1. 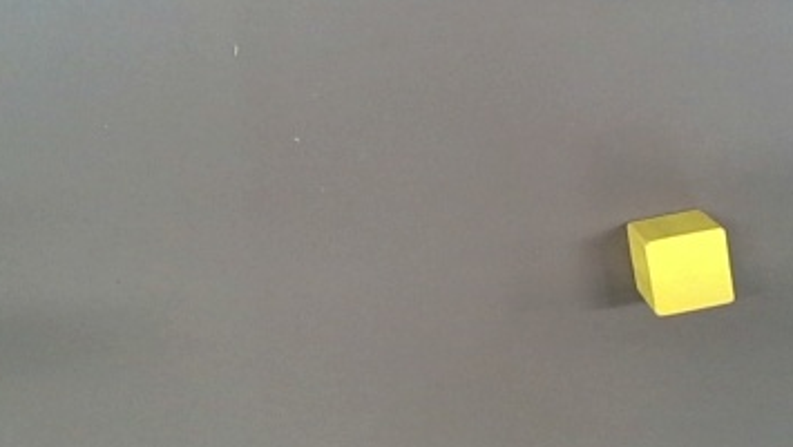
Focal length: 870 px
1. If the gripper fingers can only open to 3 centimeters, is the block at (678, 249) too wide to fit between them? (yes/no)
yes
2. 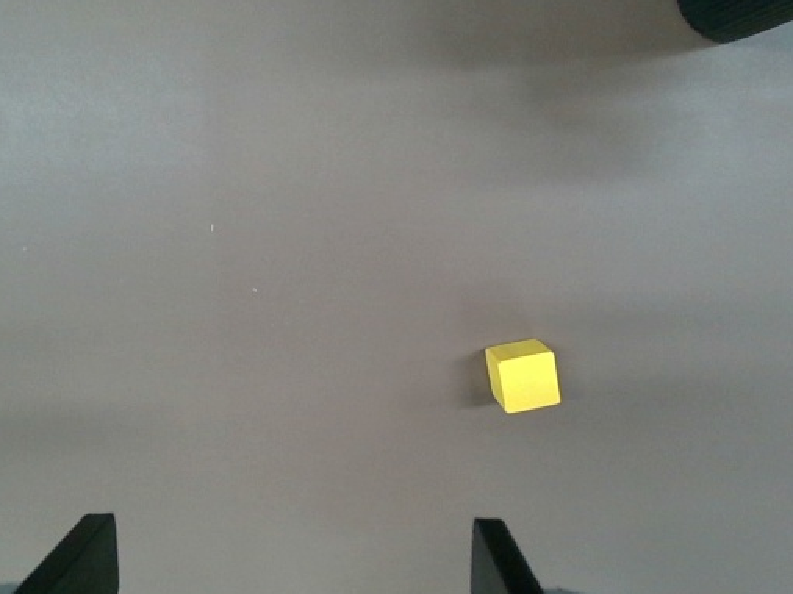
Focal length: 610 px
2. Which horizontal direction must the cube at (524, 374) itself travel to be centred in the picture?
left
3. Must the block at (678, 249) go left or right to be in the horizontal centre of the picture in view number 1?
left
